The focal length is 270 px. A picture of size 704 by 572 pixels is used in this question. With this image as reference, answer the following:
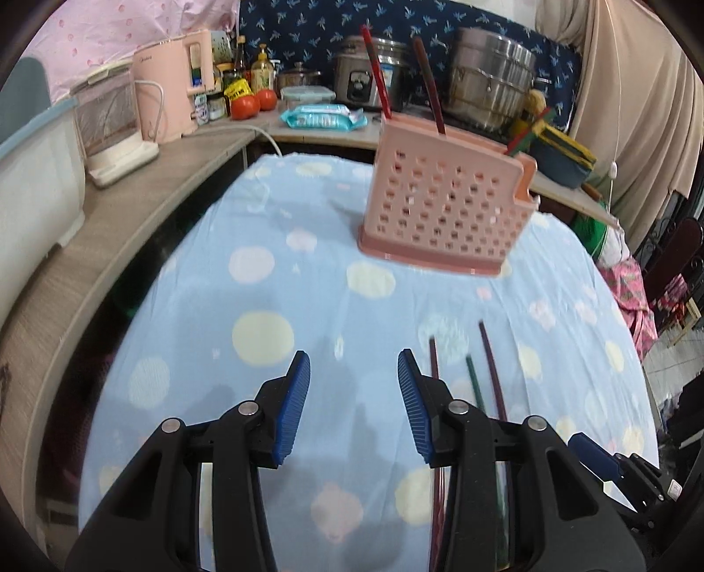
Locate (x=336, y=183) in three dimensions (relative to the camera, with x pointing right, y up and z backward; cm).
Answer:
(-2.5, 15.7, -39.3)

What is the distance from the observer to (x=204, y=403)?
16.8cm

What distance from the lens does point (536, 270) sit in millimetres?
326

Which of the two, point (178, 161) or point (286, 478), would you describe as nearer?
point (286, 478)

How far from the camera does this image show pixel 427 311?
0.25 metres

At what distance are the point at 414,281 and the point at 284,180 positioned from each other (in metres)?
0.25

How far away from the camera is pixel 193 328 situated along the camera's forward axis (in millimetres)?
207

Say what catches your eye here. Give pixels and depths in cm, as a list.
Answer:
- steel pot [492, 74]: 49.4 cm
- green chopstick [473, 378]: 20.9 cm
- pink perforated utensil holder [448, 206]: 24.7 cm
- counter [131, 211]: 24.6 cm
- pink kettle [175, 88]: 35.0 cm
- long dark red chopstick [491, 365]: 21.9 cm

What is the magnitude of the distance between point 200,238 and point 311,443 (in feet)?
0.82

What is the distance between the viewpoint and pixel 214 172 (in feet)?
1.24

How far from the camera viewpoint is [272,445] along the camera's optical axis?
64 millimetres

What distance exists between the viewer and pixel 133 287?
22.8 cm

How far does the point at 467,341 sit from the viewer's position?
0.23 metres

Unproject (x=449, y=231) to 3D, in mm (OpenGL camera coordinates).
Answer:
(99, 56, -262)

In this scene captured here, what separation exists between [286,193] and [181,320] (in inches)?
8.92

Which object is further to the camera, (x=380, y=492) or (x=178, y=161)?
(x=178, y=161)

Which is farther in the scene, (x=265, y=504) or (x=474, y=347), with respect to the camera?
(x=474, y=347)

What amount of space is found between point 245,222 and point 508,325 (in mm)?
323
